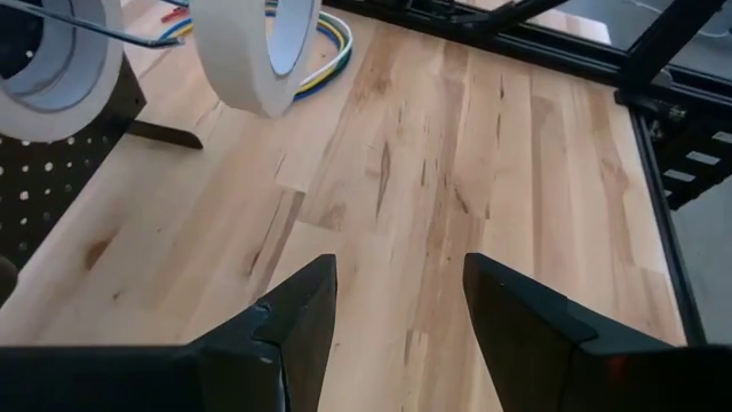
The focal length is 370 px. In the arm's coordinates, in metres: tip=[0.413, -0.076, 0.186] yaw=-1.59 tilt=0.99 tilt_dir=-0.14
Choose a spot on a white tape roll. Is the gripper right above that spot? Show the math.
White tape roll: at (54, 95)
Going straight down, the gripper lands at: (336, 393)
Offset right in the image ≈ -0.181 m
Offset up in the image ≈ 0.128 m
Image right, in the arm's axes = (cos(yaw), sin(yaw)) = (cos(-1.59), sin(-1.59)) = (-0.019, -1.000)
Image up, in the arm's axes = (-sin(yaw), cos(yaw)) = (1.000, -0.019)
Move = offset right × image right + offset up × image up = -0.181 × (-0.019, -1.000) + 0.128 × (1.000, -0.019) = (0.131, 0.179) m
Goal = tip + move = (0.413, -0.076) + (0.131, 0.179) = (0.544, 0.103) m
Distance to move = √(0.131² + 0.179²) = 0.222 m
Lined up (within 0.02 m)? 0.222 ≥ 0.02, so no
